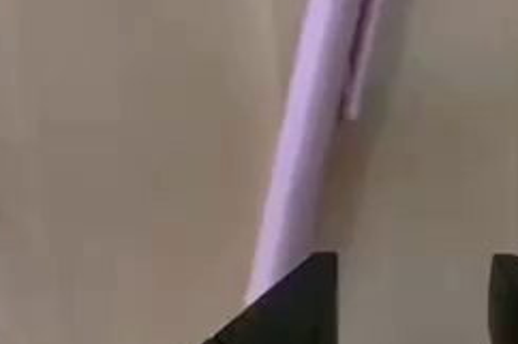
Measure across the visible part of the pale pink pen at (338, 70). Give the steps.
Real size ≈ 1.3 cm
Opposite edges: (294, 61), (365, 77)
Size in the image = √((365 - 294)² + (77 - 61)²) = 73 px
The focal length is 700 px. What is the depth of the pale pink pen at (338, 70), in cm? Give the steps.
Depth = focal length · real size / size in the image = 700 · 1.3 / 73 = 12.5 cm
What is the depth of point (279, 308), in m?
0.083
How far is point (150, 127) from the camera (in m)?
0.123
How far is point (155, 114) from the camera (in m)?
0.123
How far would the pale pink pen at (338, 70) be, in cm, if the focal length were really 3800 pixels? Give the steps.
Depth = focal length · real size / size in the image = 3800 · 1.3 / 73 = 67.7 cm
